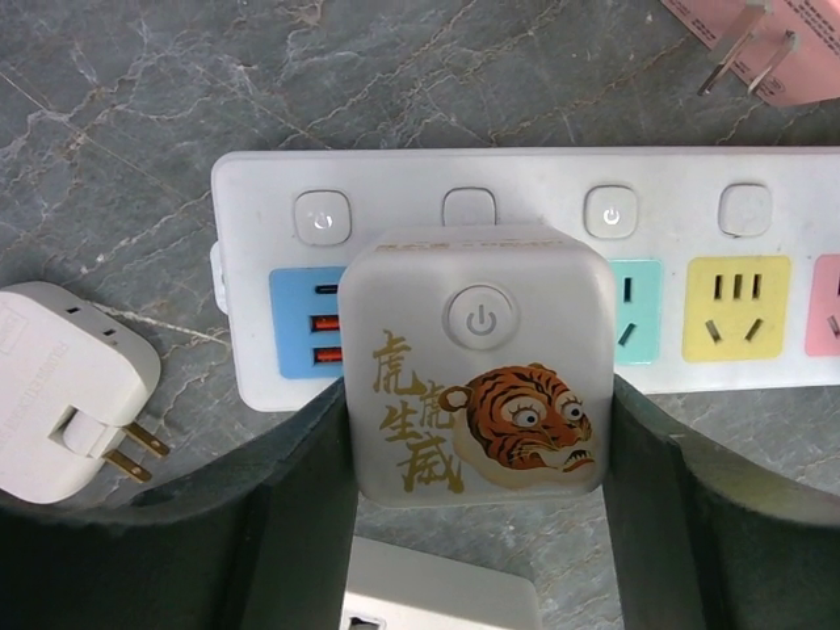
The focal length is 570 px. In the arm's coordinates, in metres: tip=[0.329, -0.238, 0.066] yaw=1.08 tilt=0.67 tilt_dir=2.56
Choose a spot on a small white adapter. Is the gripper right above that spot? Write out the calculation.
Small white adapter: at (40, 373)
Where the gripper would land: (484, 387)
Offset right in the picture ~ -0.139 m
Offset up in the picture ~ -0.005 m (as if seen from straight overhead; perspective puts the point's pixel above the landing spot)
Picture right, in the arm's axes = (cos(yaw), sin(yaw)) = (cos(1.08), sin(1.08)) = (0.471, 0.882)
Picture up, in the arm's axes = (-sin(yaw), cos(yaw)) = (-0.882, 0.471)
Move = offset right * picture right + offset up * picture up = -0.139 * (0.471, 0.882) + (-0.005) * (-0.882, 0.471) = (-0.061, -0.125) m
New position = tip + move = (0.329, -0.238) + (-0.061, -0.125) = (0.268, -0.363) m
Length of the move = sqrt((-0.061)**2 + (-0.125)**2) = 0.139 m
Lined up (within 0.02 m)? 0.139 >= 0.02, so no
